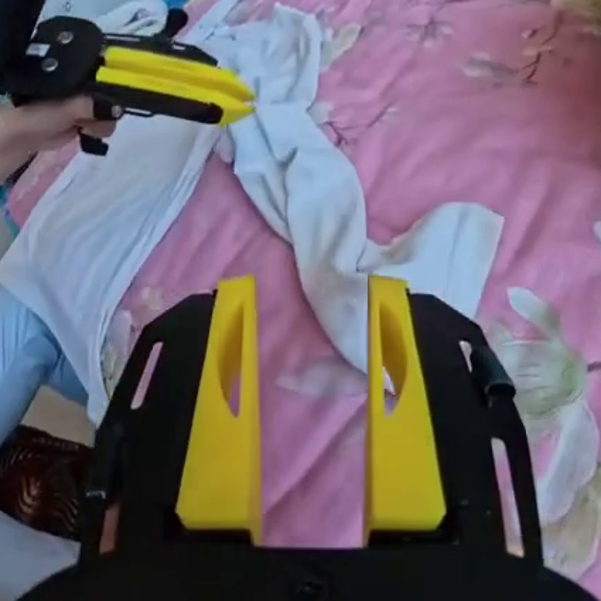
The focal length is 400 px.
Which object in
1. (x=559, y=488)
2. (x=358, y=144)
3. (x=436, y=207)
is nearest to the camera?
(x=559, y=488)

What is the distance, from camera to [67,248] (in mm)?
542

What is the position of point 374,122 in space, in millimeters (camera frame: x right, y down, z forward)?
(68, -165, 345)

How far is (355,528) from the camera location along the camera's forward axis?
202 millimetres

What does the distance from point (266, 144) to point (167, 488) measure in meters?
0.380

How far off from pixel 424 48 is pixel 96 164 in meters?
0.555

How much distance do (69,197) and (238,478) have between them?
724 millimetres

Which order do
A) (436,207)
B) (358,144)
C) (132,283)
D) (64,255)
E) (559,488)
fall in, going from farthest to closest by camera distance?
(64,255) → (132,283) → (358,144) → (436,207) → (559,488)

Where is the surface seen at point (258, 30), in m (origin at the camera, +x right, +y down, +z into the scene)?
(-0.080, -0.482, 0.616)

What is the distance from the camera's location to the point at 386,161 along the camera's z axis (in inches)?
12.24

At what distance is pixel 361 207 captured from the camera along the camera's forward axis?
298 millimetres

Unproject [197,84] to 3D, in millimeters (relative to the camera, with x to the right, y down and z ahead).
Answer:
(-69, -141, 235)

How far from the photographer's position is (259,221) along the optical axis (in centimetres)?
35.1

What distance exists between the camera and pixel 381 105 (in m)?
0.355

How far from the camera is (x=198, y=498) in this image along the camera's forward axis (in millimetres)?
64

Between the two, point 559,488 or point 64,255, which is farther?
point 64,255

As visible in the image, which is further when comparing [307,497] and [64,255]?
[64,255]

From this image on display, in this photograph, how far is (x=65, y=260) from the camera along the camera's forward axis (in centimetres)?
52.4

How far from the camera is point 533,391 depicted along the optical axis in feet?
0.622

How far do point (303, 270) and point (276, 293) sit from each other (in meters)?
0.026

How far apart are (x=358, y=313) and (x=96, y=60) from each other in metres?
0.238

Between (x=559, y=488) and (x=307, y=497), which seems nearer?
(x=559, y=488)

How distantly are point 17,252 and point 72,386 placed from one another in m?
0.282
